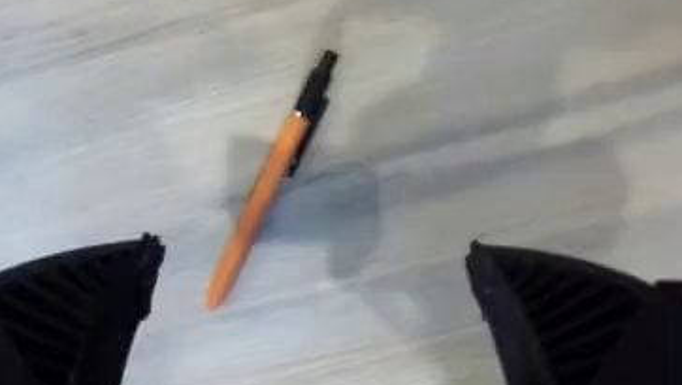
Prompt: Report the depth value at the spot at pixel (313, 240).
Response: 362 mm

Prompt: Between the spot at pixel (104, 206) and the spot at pixel (526, 40), how far is it?
Response: 231 mm

Prompt: What's the camera's distance to the spot at pixel (159, 182)?
Response: 358 mm

Prompt: Now find how far the spot at pixel (485, 25) is from the spot at pixel (159, 182).
Response: 183 mm

Prompt: Any idea how far the spot at pixel (2, 257) is from the spot at pixel (313, 240)?
Response: 171 mm

Prompt: What is the depth value of the spot at pixel (526, 40)?
Response: 338 mm

